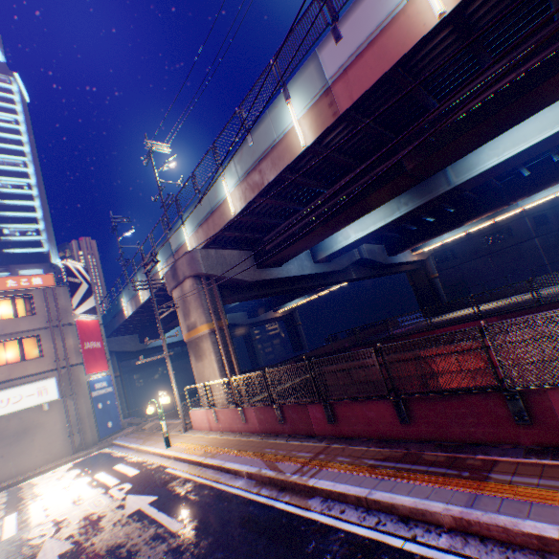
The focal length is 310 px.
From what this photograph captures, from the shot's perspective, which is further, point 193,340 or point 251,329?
point 251,329

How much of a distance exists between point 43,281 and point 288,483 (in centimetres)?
2376

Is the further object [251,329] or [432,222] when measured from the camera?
[251,329]

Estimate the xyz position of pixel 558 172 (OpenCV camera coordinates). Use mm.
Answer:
(19156, -7304, 20721)

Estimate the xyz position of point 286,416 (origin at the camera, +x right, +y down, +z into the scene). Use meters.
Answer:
(0.25, 4.56, 10.03)

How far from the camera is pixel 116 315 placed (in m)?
32.3

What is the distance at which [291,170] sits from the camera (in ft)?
42.7

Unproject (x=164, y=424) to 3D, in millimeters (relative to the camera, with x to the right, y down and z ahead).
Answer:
(-5220, 6598, 13872)

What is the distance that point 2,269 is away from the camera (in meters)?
44.0

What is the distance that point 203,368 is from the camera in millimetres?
17418

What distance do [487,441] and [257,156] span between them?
12219mm

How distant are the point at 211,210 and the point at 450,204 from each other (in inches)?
777

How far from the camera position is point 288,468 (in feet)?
24.6

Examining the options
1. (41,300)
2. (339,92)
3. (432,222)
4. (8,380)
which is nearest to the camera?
(339,92)

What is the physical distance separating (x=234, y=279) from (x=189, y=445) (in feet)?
29.5

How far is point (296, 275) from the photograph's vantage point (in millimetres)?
21540

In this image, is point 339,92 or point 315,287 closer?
point 339,92

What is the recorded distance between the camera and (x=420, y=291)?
38.2 m

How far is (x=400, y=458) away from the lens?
6262 mm

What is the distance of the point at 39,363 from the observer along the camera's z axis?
827 inches

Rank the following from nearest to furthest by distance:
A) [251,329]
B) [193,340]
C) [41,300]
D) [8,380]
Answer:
[193,340]
[8,380]
[41,300]
[251,329]

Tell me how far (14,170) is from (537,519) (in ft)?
218

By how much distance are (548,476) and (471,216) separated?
81.8 ft
